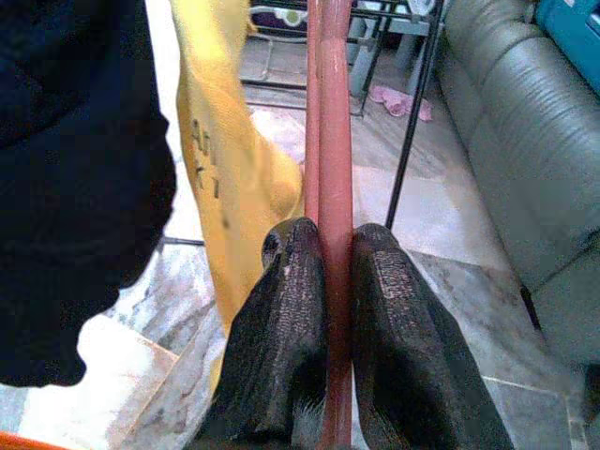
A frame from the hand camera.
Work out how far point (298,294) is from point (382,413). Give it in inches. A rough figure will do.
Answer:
1 inch.
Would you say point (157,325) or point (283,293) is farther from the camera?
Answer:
Point (157,325).
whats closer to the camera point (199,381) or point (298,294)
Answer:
Point (298,294).
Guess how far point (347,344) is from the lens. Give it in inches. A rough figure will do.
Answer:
3 inches.
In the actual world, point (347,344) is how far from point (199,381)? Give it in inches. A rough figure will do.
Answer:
33 inches.
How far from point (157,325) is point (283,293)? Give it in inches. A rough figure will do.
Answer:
35 inches.
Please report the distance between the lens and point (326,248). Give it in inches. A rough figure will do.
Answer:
4 inches.
